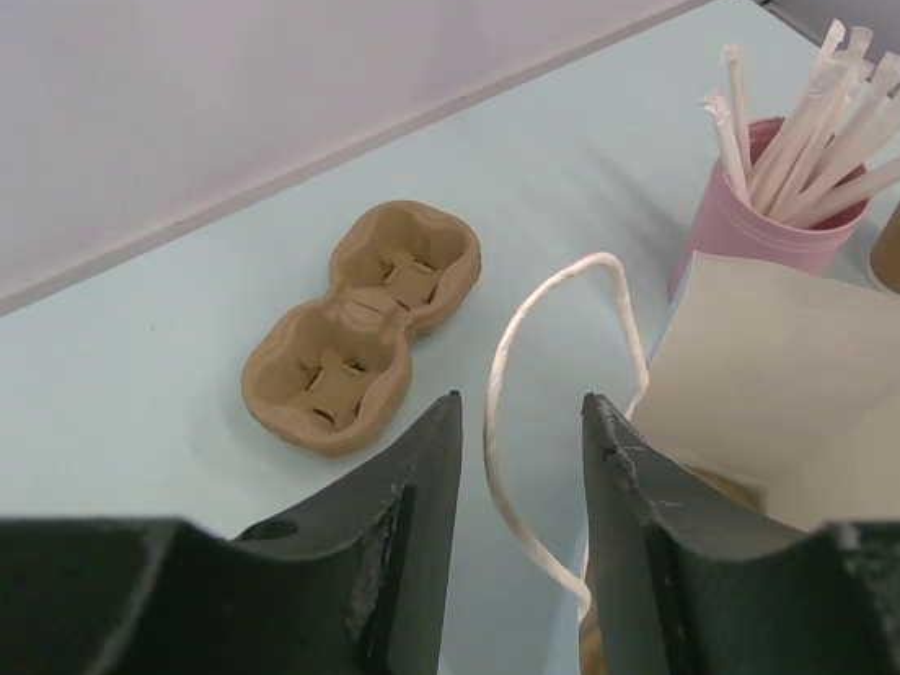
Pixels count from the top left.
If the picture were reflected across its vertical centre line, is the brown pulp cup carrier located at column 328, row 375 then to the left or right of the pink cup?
Right.
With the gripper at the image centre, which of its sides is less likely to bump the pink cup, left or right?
Left.
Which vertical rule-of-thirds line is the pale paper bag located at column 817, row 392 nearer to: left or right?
Right.
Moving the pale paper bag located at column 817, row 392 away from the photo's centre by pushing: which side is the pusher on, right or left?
Left.
